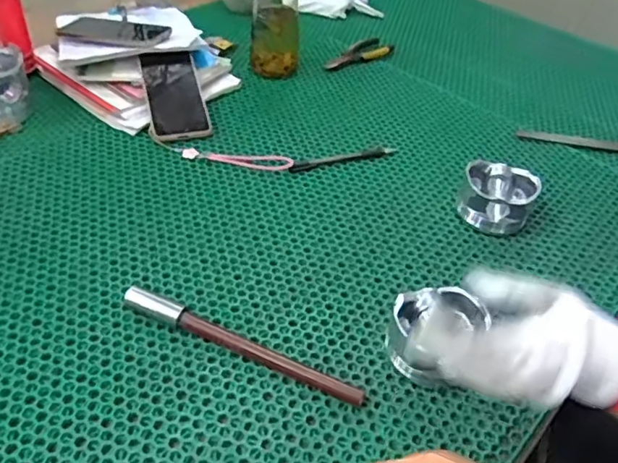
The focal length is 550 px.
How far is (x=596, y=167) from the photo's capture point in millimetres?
759

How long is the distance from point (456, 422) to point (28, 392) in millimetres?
367

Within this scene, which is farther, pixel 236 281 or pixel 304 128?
pixel 304 128

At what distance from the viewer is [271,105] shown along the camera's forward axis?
83.1cm

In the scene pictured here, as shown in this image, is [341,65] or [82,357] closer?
[82,357]

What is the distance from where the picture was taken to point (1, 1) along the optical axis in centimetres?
74.8

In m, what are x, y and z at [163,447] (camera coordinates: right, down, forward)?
(-0.116, 0.173, 0.443)

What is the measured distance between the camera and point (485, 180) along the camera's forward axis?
66.6 cm

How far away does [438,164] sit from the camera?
746mm

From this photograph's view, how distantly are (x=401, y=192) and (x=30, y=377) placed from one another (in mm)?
456

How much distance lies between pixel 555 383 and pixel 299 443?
0.675ft

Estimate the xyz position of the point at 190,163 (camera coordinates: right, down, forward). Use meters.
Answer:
(-0.153, -0.087, 0.714)

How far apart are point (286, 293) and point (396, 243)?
146 millimetres

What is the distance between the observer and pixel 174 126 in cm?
74.8

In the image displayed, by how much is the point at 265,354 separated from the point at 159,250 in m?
0.182

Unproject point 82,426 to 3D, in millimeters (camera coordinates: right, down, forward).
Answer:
(-185, 160, 453)

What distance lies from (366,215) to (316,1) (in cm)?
59.5

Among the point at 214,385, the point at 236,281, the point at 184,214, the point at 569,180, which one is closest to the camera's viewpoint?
the point at 214,385

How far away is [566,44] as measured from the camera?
1.022 metres

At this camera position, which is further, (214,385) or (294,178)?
(294,178)

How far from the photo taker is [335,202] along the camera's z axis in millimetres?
675

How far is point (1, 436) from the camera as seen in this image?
44.5 cm

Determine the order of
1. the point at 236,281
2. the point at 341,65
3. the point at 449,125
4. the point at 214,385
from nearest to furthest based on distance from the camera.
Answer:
1. the point at 214,385
2. the point at 236,281
3. the point at 449,125
4. the point at 341,65
